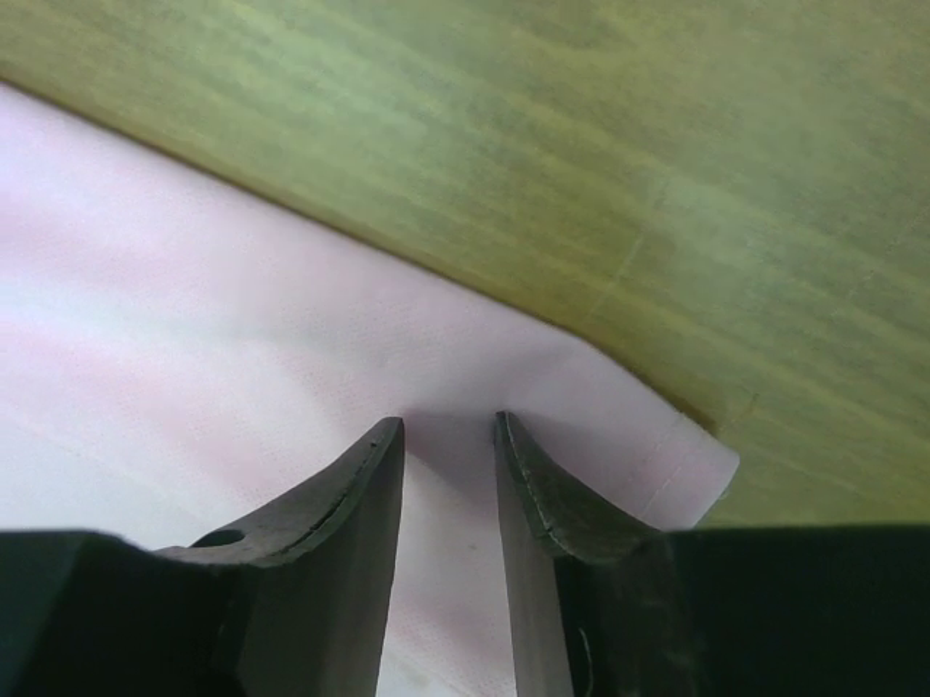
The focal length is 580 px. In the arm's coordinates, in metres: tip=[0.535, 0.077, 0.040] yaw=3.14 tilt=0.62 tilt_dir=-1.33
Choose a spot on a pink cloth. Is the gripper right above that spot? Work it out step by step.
Pink cloth: at (205, 341)
Where the gripper would land: (450, 422)
Gap right in the image ≈ -0.069 m
Gap up in the image ≈ 0.019 m
Image right, in the arm's axes = (cos(yaw), sin(yaw)) = (cos(3.14), sin(3.14)) = (-1.000, 0.002)
Image up, in the arm's axes = (-sin(yaw), cos(yaw)) = (-0.002, -1.000)
Move = gap right × image right + gap up × image up = -0.069 × (-1.000, 0.002) + 0.019 × (-0.002, -1.000) = (0.069, -0.019) m
Goal = tip + move = (0.535, 0.077) + (0.069, -0.019) = (0.604, 0.058) m
Distance to move = √(0.069² + (-0.019)²) = 0.072 m
Lined up (within 0.02 m)? 0.072 ≥ 0.02, so no
